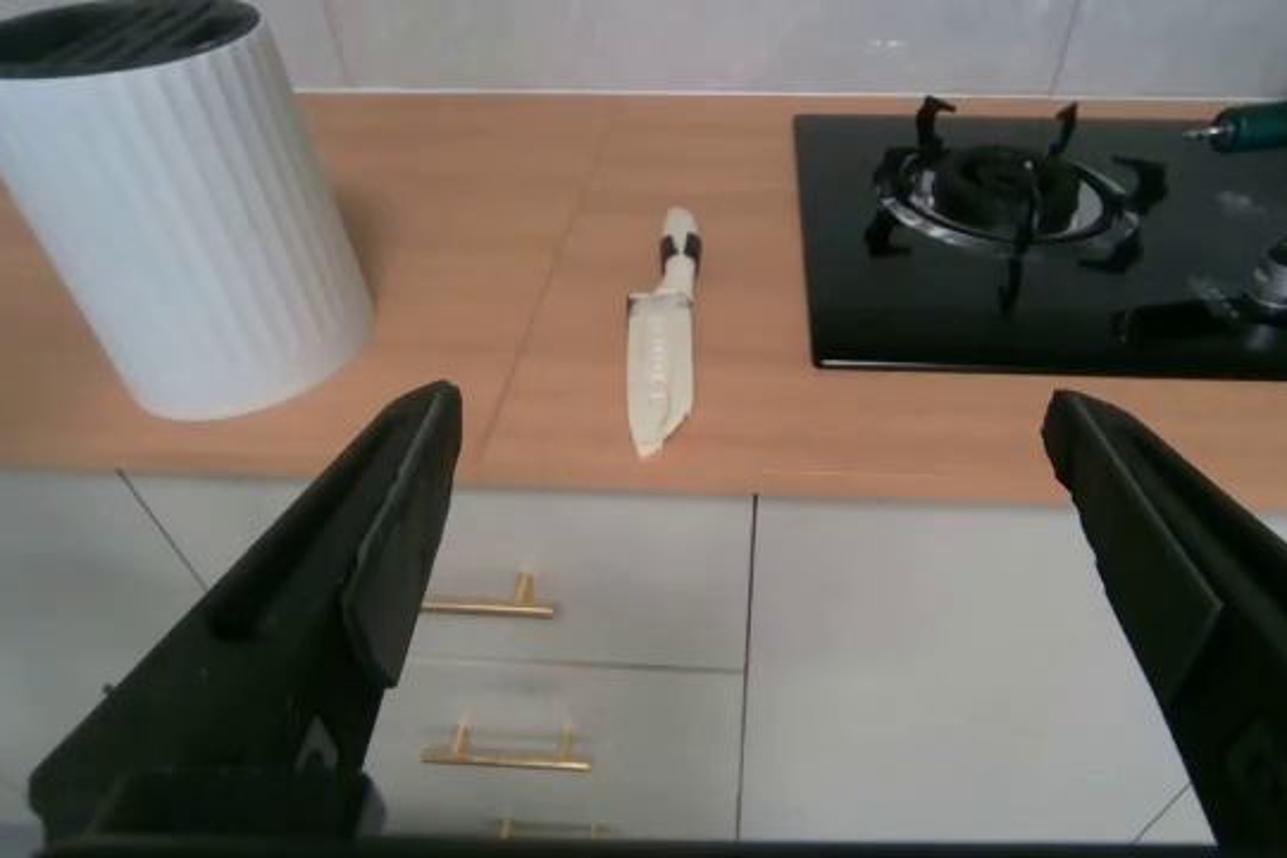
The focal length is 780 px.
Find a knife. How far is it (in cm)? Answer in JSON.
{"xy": [663, 358], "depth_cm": 49.0}
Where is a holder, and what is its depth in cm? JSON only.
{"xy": [182, 215], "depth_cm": 39.4}
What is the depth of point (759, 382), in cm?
49.4
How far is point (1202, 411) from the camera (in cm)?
47.5
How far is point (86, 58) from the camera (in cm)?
36.8
